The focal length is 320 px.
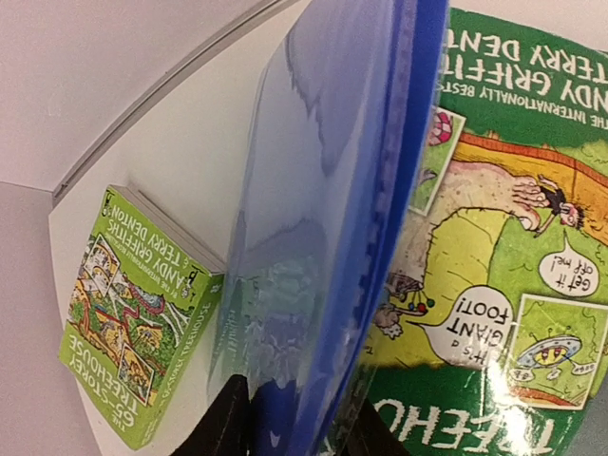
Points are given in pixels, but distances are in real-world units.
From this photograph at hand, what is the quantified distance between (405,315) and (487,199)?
0.155ft

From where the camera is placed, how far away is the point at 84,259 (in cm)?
24.7

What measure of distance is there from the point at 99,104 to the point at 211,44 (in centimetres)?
14.4

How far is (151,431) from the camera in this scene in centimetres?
22.3

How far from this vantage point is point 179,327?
19.8 centimetres

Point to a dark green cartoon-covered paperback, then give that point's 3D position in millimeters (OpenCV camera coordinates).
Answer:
(503, 237), at (67, 5, 90)

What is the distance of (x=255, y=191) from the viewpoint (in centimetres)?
18.1

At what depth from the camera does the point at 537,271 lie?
8.5 centimetres

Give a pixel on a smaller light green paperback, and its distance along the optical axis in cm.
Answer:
(133,313), 21.9 cm

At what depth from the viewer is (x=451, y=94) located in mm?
101

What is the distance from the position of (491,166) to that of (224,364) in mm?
185

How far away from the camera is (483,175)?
0.095m

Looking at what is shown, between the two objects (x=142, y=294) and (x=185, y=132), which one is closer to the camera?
(x=142, y=294)

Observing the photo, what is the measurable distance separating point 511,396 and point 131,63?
0.368 meters

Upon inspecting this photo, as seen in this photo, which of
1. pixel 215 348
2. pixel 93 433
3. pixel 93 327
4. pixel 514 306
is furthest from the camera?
pixel 93 433

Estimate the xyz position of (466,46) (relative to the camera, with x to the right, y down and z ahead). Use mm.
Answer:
(65, -67, 99)

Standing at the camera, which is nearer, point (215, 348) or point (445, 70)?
point (445, 70)

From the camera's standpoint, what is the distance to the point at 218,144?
0.749ft

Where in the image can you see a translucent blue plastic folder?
[323, 218]

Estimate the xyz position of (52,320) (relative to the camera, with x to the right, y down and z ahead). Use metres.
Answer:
(-0.313, 0.127, 0.322)
